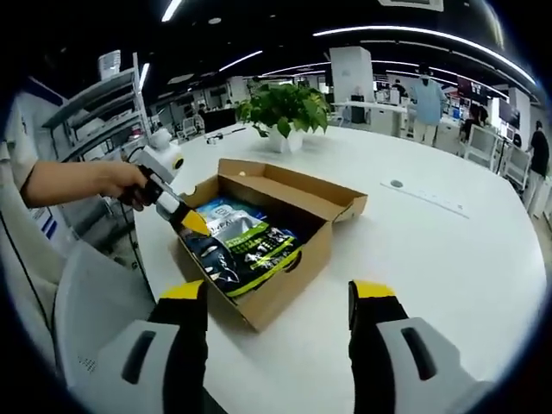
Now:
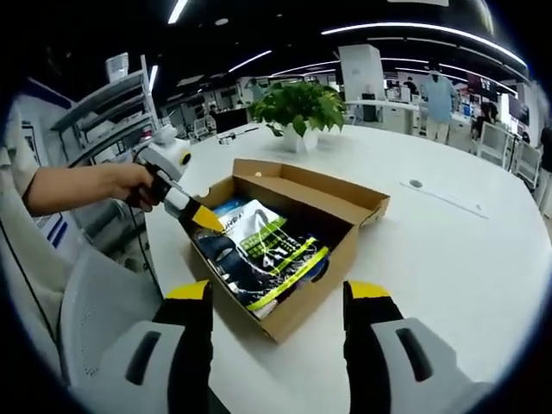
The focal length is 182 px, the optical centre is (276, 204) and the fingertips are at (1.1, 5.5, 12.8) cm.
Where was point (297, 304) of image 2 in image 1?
[273, 293]
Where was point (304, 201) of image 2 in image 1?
[284, 199]
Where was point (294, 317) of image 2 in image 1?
[272, 305]
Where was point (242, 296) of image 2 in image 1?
[222, 283]
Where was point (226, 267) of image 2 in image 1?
[210, 262]
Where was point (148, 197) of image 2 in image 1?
[141, 197]
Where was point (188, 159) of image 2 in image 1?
[181, 163]
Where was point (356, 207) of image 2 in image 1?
[334, 205]
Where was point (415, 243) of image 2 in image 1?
[392, 241]
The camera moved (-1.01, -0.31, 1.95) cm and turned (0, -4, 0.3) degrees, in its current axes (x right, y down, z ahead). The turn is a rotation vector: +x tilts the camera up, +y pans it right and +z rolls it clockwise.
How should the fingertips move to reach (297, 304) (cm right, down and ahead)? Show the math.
Same point in image 1: (273, 293)
Lens distortion: too large to triangulate
Depth ≈ 15.4 cm
Right of the camera ≈ 1.9 cm
Down from the camera ≈ 9.6 cm
From the fingertips = (right, down, depth) − fingertips = (1.9, 9.6, 15.4) − (1.1, 5.5, 12.8) = (0.8, 4.1, 2.6) cm
Between the fingers? no
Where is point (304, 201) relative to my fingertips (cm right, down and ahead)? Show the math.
Same point in image 1: (284, 199)
Lens distortion: small
Without the rotation = (284, 199) rotated by (0, 4, -0.3) degrees = (297, 199)
Parallax in x = 297 − 304 = -7 px, too small to triangulate
Depth ≈ 25.9 cm
Right of the camera = (x − centre x) × depth ÷ focal length = (304 − 276) × 25.9 ÷ 182 = 4.0 cm
Down from the camera = (y − centre y) × depth ÷ focal length = (201 − 204) × 25.9 ÷ 182 = -0.4 cm
From the fingertips = (right, down, depth) − fingertips = (4.0, -0.4, 25.9) − (1.1, 5.5, 12.8) = (2.9, -5.9, 13.1) cm
Between the fingers? no
